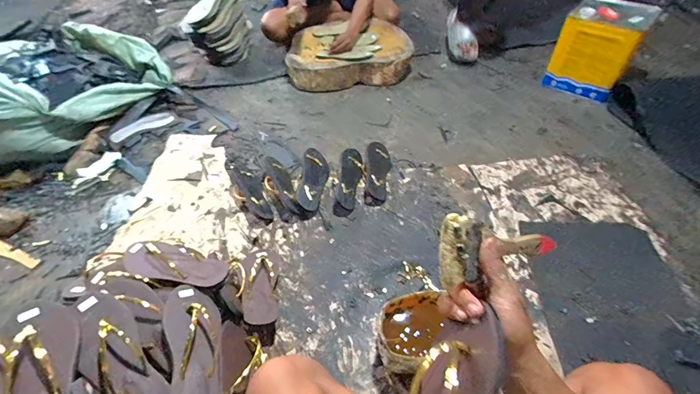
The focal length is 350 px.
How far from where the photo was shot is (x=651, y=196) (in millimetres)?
880

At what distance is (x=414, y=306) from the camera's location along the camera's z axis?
71.3 cm

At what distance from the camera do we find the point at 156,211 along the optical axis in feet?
3.334

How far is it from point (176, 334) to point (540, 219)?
33.61 inches

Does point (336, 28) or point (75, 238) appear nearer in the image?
point (75, 238)

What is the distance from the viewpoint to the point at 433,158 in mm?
1162

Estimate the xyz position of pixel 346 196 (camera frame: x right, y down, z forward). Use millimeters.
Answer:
(-9, -1, 976)

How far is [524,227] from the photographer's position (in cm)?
88.5

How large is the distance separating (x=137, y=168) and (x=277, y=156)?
0.458 m

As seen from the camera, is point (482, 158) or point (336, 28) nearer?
point (482, 158)

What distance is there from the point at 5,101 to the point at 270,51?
980 mm

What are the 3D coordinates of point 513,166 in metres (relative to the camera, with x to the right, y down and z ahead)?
(0.482, -0.090, 1.034)

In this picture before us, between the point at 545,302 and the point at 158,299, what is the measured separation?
2.595 ft

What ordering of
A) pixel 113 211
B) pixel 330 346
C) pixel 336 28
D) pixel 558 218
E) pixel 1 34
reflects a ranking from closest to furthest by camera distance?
pixel 330 346
pixel 558 218
pixel 113 211
pixel 336 28
pixel 1 34

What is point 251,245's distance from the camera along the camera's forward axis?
917 mm

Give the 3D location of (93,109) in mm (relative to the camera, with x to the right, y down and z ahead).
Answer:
(-900, -309, 1228)

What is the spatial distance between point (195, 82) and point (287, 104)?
0.459m

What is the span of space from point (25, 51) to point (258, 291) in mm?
1301

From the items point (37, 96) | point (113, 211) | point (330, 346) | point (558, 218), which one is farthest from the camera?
point (37, 96)

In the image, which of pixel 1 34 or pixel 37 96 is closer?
pixel 37 96

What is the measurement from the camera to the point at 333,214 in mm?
978

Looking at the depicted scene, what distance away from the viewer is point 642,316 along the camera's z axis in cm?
71.1

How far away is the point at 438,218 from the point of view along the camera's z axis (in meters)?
0.935
